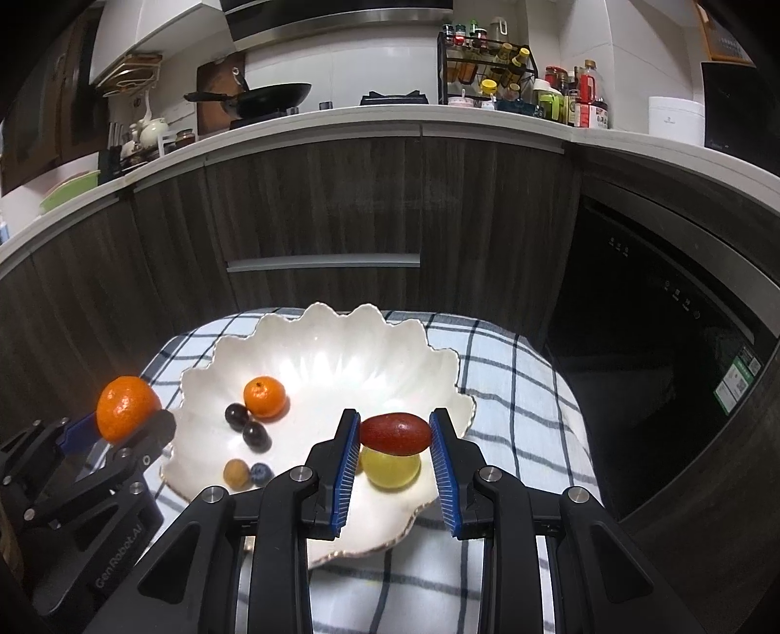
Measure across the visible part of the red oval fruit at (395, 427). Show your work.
Physical size ≈ 1.7 cm
Edges: (395, 412), (395, 455)
Apparent size = 455 − 412 = 43 px
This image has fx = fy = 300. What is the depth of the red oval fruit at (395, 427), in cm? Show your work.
Depth = focal length × physical size ÷ apparent size = 300 × 1.7 ÷ 43 = 11.9 cm
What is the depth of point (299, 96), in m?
0.727
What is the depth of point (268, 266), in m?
0.799
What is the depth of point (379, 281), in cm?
81.7
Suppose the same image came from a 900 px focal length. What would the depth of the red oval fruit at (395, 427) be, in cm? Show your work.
Depth = focal length × physical size ÷ apparent size = 900 × 1.7 ÷ 43 = 35.6 cm
